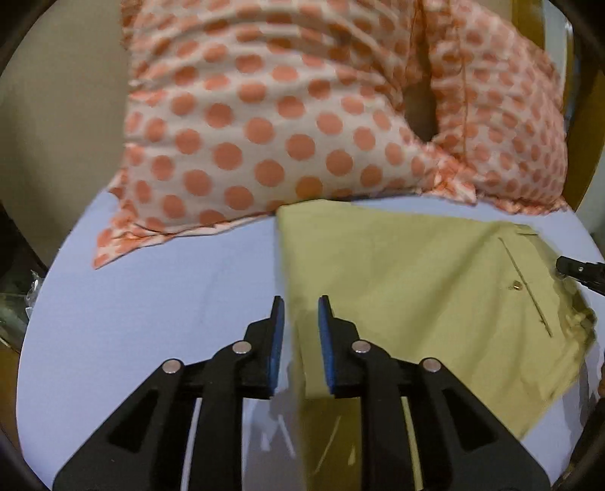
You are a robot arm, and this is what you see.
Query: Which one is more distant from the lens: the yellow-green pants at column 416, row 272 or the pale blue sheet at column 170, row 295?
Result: the pale blue sheet
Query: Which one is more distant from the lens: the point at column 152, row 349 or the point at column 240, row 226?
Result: the point at column 240, row 226
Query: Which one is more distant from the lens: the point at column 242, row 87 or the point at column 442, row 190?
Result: the point at column 442, row 190
